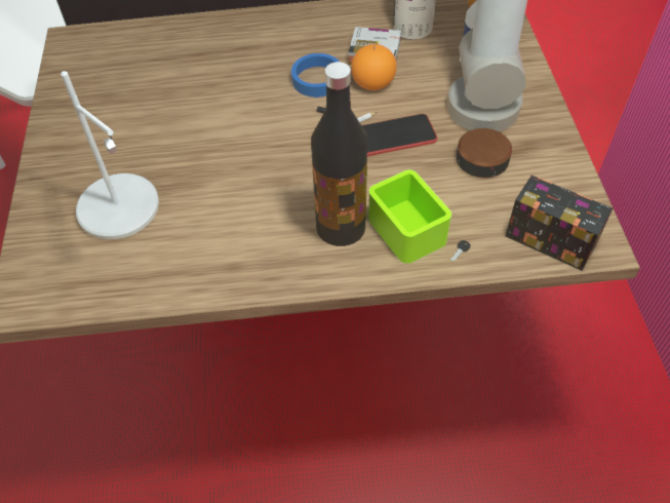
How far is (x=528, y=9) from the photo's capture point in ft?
8.532

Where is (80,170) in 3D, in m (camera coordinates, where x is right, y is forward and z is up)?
(-0.427, 1.184, 0.135)

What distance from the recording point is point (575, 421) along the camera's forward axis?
1672 mm

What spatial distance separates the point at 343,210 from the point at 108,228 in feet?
1.215

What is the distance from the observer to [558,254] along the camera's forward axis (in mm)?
1044

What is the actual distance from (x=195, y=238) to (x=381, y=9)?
645 millimetres

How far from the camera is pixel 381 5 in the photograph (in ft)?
4.706

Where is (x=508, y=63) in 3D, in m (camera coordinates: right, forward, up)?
(0.265, 1.108, 0.288)

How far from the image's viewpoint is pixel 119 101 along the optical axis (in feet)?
4.216

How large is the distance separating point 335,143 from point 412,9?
1.680ft

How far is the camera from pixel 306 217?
1114mm

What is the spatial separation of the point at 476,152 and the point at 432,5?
13.63 inches

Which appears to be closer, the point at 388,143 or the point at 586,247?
the point at 586,247

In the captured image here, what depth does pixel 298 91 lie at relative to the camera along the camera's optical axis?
128.7 cm

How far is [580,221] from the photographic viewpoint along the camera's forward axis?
0.989 meters

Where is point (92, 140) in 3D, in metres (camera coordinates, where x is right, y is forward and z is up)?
(-0.346, 1.008, 0.159)

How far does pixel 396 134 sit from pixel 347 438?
2.542ft

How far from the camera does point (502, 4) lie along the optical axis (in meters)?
1.042

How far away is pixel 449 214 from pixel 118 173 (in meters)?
0.539
